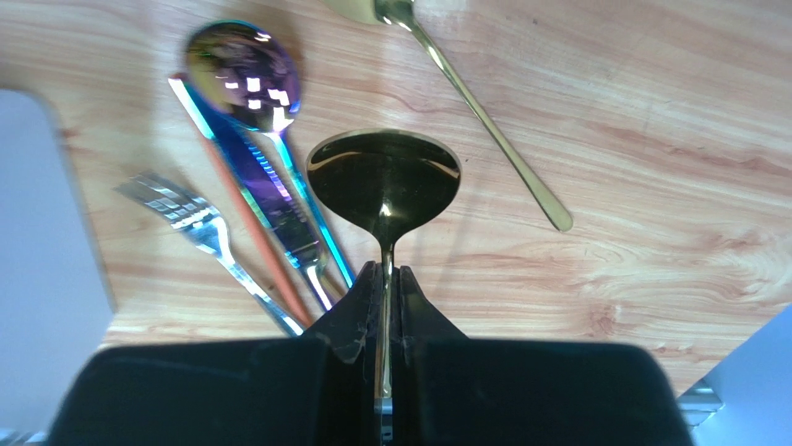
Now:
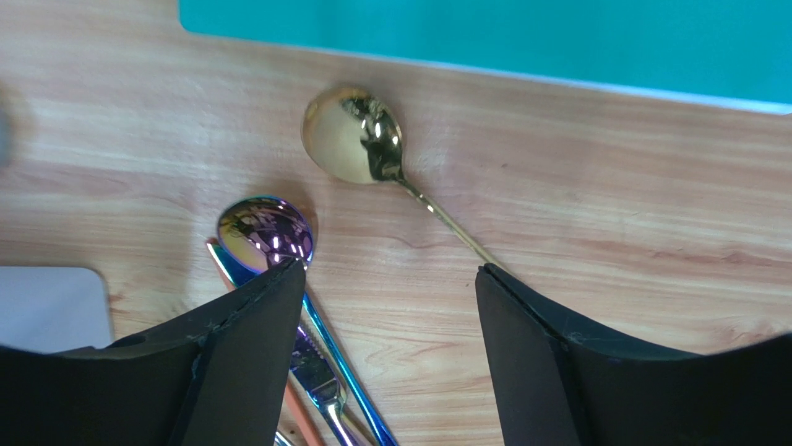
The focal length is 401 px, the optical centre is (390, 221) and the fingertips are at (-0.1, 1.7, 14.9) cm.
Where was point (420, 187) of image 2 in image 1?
[431, 37]
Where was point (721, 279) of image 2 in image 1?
[731, 184]
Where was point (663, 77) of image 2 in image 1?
out of view
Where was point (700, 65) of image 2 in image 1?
out of view
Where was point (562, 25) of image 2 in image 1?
out of view
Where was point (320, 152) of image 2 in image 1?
out of view
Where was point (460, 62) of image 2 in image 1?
out of view
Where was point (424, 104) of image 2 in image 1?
out of view
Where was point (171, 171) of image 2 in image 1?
out of view
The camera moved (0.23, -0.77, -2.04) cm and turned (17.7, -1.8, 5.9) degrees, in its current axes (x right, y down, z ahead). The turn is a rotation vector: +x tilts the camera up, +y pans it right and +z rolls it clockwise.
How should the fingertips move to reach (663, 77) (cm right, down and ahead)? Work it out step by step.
Match in image 1: out of view, so can't triangulate
Estimated depth ≈ 17.4 cm
Right of the camera ≈ 12.0 cm
Down from the camera ≈ -6.4 cm
Offset = (right, down, depth) - fingertips = (12.0, -6.4, 17.4) - (-0.1, 1.7, 14.9) = (12.1, -8.1, 2.5) cm
If I closed now, would that point be between the fingertips? no
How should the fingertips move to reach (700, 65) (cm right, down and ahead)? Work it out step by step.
Match in image 1: out of view, so can't triangulate
Estimated depth ≈ 17.3 cm
Right of the camera = (x - centre x) · depth / focal length = (700 - 390) · 17.3 / 401 = 13.4 cm
Down from the camera = (y - centre y) · depth / focal length = (65 - 221) · 17.3 / 401 = -6.7 cm
Offset = (right, down, depth) - fingertips = (13.4, -6.7, 17.3) - (-0.1, 1.7, 14.9) = (13.5, -8.4, 2.4) cm
If I closed now, would that point be between the fingertips? no
